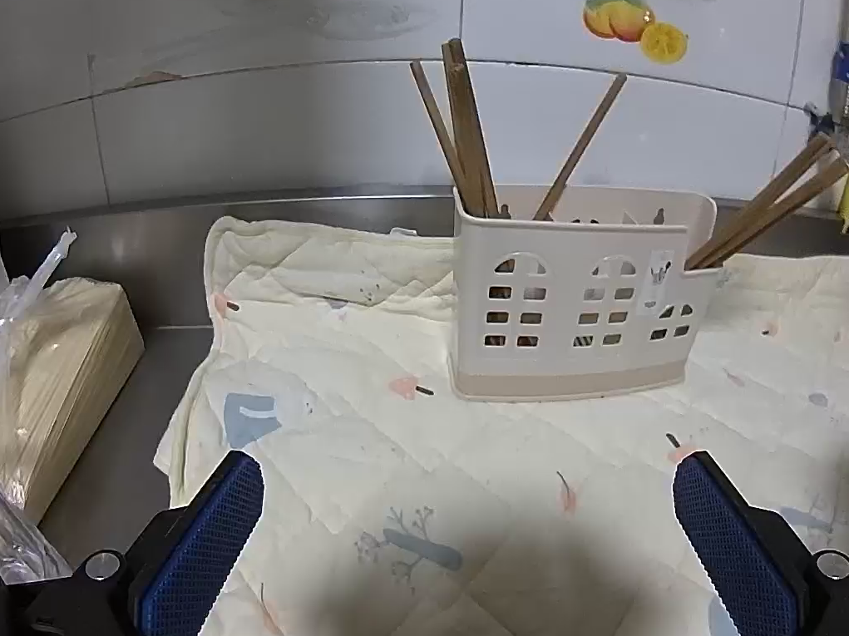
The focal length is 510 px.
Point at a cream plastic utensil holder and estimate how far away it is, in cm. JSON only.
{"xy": [576, 305], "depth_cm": 33.1}
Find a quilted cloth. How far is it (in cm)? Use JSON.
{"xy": [470, 635], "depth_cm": 21.9}
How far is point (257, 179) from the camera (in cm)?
40.6
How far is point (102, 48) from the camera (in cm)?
31.4
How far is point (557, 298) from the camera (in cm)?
32.7
